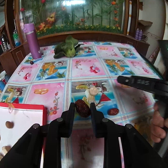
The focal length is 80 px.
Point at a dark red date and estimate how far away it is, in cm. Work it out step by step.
Location: (82, 109)
Edge pixels: (76, 100), (88, 116)
Size in the image = √((88 - 76)² + (116 - 100)²) = 20 px
Real size ≈ 3.0 cm
Distance = focal length · real size / size in the image = 80 · 3.0 / 20 = 12.0 cm
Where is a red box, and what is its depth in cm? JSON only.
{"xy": [18, 108], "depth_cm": 16.6}
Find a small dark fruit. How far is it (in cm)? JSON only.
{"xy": [32, 63], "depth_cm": 34.3}
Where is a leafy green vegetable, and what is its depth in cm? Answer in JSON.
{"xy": [67, 49], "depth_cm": 32.8}
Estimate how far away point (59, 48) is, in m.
0.31
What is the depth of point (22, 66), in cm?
32.9
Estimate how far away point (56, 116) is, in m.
0.18
